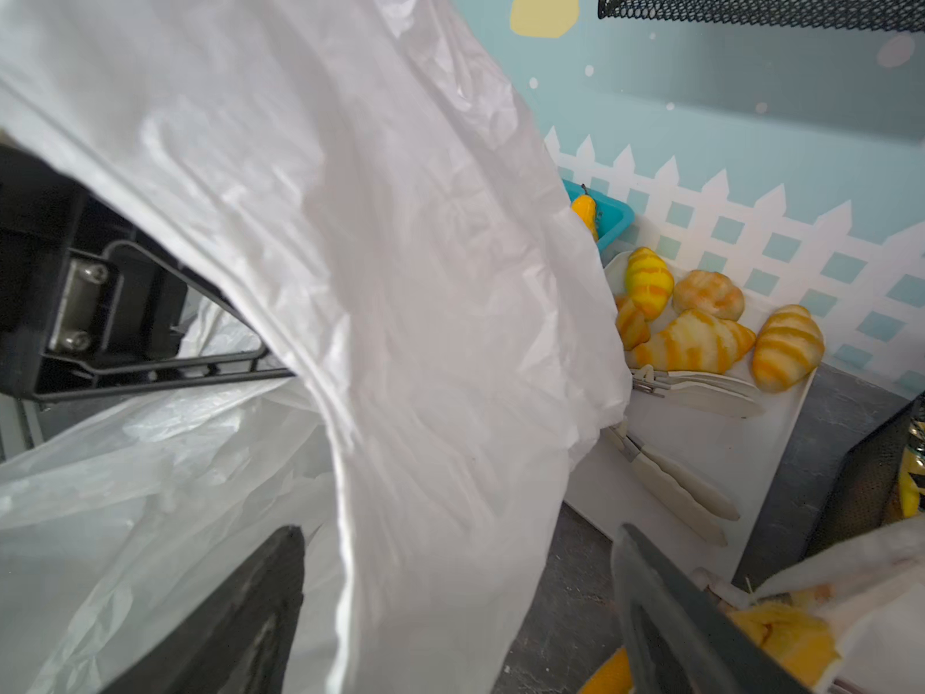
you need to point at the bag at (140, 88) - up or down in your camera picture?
Shift up, then it points at the bag at (140, 88).

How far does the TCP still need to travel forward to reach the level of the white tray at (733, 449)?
Roughly 24.5 cm ahead of the tips.

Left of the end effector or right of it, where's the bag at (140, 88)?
My answer: left.

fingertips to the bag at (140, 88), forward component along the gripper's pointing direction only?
About 1.4 cm along the axis.

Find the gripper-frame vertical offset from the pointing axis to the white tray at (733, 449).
The TCP, moving up or down in the end effector's frame to center on the white tray at (733, 449), needs to go 19.6 cm down.

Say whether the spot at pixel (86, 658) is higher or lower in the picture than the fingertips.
In the picture, the spot at pixel (86, 658) appears lower than the fingertips.

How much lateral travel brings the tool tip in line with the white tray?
Something like 29.2 cm right.

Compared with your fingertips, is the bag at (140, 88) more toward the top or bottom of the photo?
The bag at (140, 88) is closer to the top edge than the fingertips.

